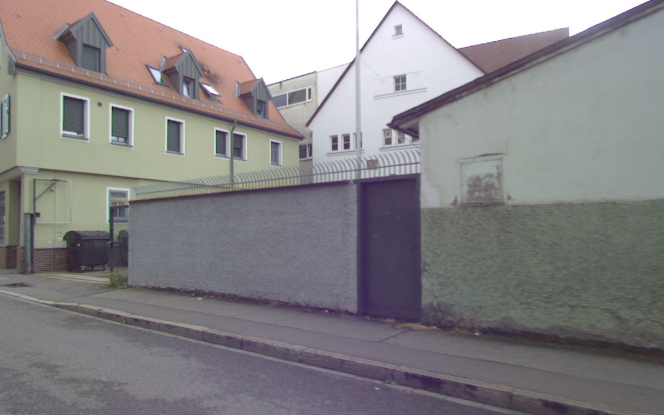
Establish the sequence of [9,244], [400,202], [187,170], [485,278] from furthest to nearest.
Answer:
[187,170], [9,244], [400,202], [485,278]

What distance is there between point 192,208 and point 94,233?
9111 mm

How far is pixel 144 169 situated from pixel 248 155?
19.8ft

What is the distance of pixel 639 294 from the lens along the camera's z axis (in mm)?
4943

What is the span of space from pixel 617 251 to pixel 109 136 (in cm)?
1794

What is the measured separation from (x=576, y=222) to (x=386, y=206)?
8.62ft

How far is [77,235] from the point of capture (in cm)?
1610

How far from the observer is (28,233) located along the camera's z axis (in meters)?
15.8

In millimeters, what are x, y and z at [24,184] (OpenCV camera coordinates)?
(-10646, -759, 16008)

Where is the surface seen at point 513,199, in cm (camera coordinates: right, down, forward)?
(229, -10, 585)

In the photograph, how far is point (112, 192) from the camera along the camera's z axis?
1848 centimetres

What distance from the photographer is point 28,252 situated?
15.7 meters

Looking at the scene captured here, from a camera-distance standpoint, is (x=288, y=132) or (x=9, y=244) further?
(x=288, y=132)

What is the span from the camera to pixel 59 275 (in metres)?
15.7

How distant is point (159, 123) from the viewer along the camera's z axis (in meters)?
20.0

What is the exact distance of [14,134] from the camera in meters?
16.1

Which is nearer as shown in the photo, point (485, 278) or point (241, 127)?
point (485, 278)

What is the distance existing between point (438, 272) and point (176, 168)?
1674cm

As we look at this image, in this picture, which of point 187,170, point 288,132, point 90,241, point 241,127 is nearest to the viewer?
point 90,241

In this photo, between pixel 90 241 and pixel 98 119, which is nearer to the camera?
pixel 90 241

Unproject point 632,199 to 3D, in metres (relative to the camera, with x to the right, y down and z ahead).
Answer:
(3.26, -0.08, 5.07)

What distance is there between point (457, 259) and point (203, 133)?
17947 millimetres

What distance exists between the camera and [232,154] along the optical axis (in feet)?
76.3
